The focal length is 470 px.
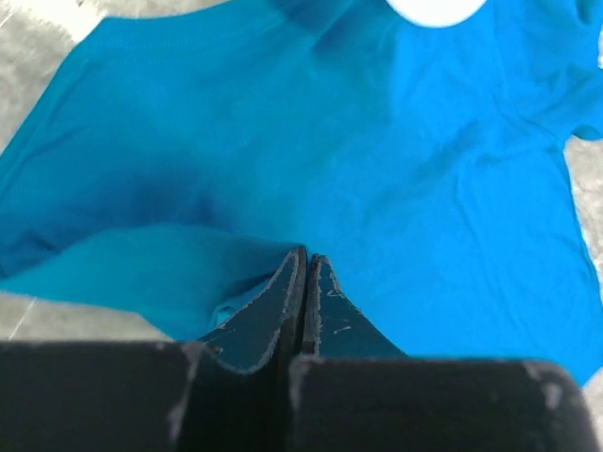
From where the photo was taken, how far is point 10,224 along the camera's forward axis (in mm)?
243

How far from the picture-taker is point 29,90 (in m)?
0.230

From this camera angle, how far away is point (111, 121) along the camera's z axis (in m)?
0.248

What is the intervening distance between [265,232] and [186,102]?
0.095m

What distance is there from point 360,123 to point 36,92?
7.36 inches

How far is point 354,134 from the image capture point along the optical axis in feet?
1.038

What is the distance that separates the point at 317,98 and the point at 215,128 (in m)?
0.068

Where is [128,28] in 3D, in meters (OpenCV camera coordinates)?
(-0.087, -0.099, 0.238)

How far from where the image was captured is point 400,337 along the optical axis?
1.325ft

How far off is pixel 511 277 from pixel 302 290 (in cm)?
39.9

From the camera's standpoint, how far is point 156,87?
9.95 inches

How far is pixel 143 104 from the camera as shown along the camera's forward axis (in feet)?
0.828

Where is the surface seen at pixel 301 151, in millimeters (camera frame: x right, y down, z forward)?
(0, -48, 303)

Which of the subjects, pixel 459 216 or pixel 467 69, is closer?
pixel 467 69

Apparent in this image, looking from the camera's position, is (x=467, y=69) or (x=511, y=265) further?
(x=511, y=265)

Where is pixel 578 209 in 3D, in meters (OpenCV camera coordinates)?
(0.289, -0.017, 0.474)

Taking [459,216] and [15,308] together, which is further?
[459,216]

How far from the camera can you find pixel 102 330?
28.4 cm

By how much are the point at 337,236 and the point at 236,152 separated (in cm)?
9.8

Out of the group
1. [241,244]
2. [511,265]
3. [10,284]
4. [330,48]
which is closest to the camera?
[241,244]

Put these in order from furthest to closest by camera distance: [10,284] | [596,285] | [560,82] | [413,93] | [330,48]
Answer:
[596,285]
[560,82]
[413,93]
[330,48]
[10,284]

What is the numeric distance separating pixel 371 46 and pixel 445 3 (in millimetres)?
107

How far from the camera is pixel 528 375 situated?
0.032 meters
